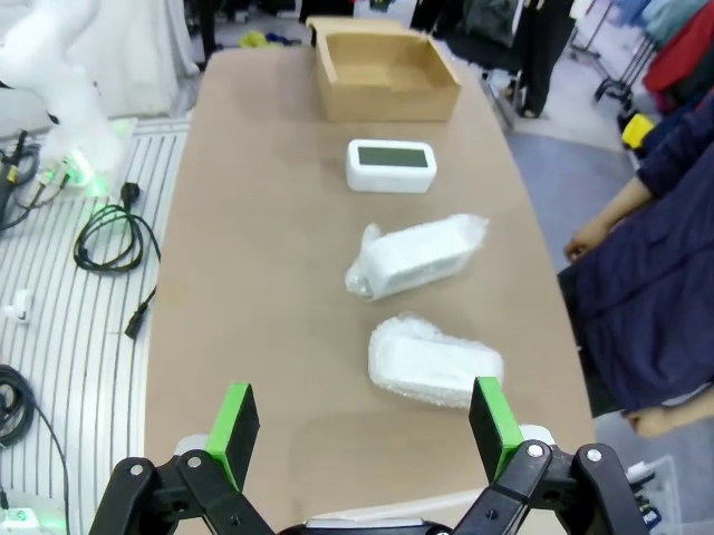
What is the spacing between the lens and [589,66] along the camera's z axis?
9.766 ft

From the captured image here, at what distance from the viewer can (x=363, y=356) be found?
0.500 meters

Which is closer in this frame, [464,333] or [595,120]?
[464,333]

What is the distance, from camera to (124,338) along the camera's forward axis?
59.1cm

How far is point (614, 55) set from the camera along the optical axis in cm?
317.5

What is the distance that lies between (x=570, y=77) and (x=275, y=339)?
3.394 metres

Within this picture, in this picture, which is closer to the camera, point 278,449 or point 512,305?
point 278,449

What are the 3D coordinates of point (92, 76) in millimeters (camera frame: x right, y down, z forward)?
(-1287, -964, 1499)

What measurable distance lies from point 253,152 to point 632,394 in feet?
2.675

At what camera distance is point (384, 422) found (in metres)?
0.462

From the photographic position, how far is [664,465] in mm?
1230

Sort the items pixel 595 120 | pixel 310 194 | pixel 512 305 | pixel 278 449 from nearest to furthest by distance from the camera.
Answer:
pixel 278 449 < pixel 512 305 < pixel 310 194 < pixel 595 120

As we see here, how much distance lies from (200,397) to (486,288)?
417mm

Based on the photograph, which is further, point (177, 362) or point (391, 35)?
point (391, 35)

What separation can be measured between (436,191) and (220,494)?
0.616 metres

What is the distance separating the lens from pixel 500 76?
252.6 centimetres

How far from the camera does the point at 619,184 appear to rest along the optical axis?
7.127ft

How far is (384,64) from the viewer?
0.790 m

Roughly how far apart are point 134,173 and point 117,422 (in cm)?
50.6

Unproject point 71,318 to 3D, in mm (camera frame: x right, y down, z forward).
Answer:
(-504, 76, 590)

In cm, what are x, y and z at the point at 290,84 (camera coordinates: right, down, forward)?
(-13.2, -37.7, 73.5)

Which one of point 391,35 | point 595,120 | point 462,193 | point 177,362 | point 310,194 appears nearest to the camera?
point 177,362

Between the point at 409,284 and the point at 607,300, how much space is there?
394 mm
